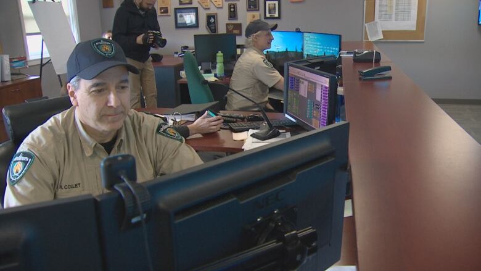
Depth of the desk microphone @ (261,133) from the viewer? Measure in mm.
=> Around 3516 millimeters.
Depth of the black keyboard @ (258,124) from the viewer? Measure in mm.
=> Around 3733 millimeters.
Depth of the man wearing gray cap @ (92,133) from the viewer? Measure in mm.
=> Around 2652 millimeters.
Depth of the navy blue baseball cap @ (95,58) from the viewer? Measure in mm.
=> Around 2536 millimeters.
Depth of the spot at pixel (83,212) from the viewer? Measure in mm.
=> Around 1712 millimeters.
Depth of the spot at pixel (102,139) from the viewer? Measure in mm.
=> Around 2668 millimeters.
